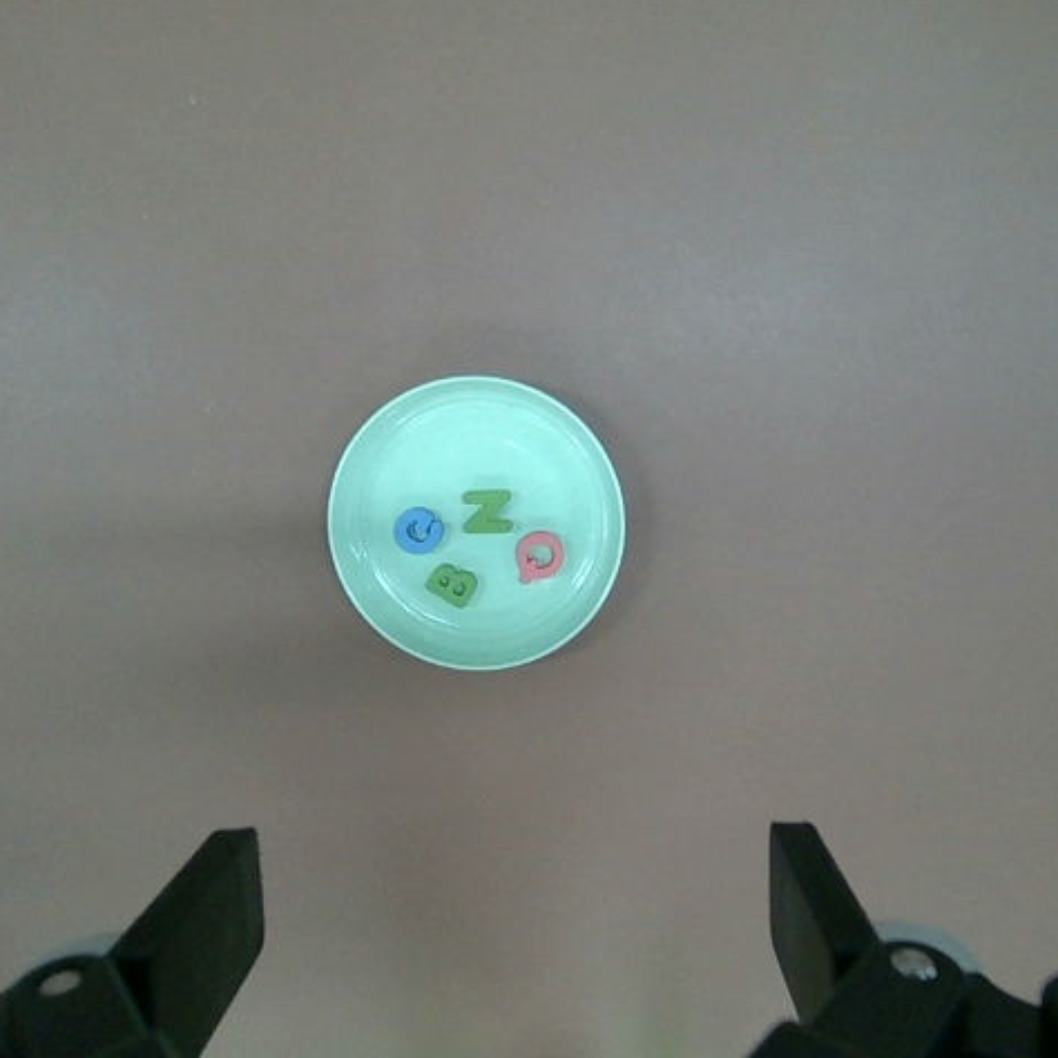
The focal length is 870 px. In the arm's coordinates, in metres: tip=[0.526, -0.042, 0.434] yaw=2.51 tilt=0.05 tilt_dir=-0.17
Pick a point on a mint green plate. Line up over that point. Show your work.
Mint green plate: at (474, 494)
Going straight down, the gripper lands at: (579, 524)
Gap right in the image ≈ -0.072 m
Gap up in the image ≈ 0.022 m
Image right, in the arm's axes = (cos(yaw), sin(yaw)) = (cos(2.51), sin(2.51)) = (-0.807, 0.590)
Image up, in the arm's axes = (-sin(yaw), cos(yaw)) = (-0.590, -0.807)
Move = gap right × image right + gap up × image up = -0.072 × (-0.807, 0.590) + 0.022 × (-0.590, -0.807) = (0.045, -0.060) m
Target = tip + move = (0.526, -0.042) + (0.045, -0.060) = (0.571, -0.102) m
Distance to move = √(0.045² + (-0.060)²) = 0.075 m
Lined up before the move (within 0.02 m)? 0.075 ≥ 0.02, so no
